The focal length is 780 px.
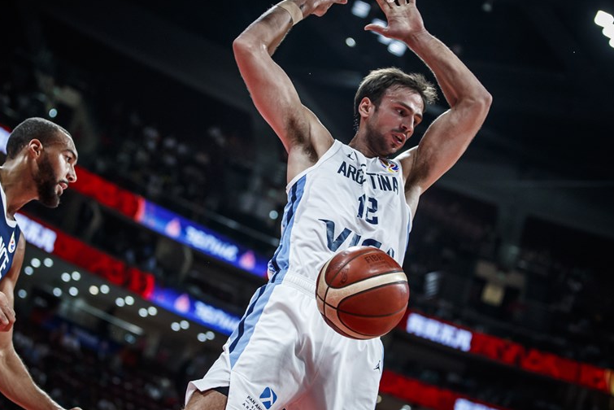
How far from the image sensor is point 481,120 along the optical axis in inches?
147

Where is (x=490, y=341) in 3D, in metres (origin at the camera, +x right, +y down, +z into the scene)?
(4.86, 3.61, 20.90)

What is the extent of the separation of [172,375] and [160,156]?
6080mm

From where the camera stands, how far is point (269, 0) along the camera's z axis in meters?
21.9

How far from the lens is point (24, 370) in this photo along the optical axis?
3.66m

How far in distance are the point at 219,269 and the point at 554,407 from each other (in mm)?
10139

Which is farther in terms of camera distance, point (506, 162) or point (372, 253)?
point (506, 162)

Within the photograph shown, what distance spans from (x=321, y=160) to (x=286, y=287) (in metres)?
0.64

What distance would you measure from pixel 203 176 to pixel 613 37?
37.5 feet

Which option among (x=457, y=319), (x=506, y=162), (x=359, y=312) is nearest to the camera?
(x=359, y=312)

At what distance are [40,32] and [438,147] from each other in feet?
68.5

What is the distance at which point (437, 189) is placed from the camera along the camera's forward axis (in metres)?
25.6

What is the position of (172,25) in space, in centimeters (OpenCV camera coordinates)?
(-424, -564, 2439)

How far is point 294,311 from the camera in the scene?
2.95 metres

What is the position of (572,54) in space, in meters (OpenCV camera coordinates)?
(6.47, -3.66, 19.26)

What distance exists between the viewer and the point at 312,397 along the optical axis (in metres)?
2.98

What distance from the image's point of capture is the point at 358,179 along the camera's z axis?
11.1 feet

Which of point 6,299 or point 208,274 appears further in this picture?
point 208,274

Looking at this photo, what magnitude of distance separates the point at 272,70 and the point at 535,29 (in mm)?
17475

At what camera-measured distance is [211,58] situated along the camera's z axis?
2477 cm

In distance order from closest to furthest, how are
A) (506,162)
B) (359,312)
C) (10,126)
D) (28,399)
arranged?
1. (359,312)
2. (28,399)
3. (10,126)
4. (506,162)

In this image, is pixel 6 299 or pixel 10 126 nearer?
pixel 6 299

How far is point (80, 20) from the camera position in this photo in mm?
22784
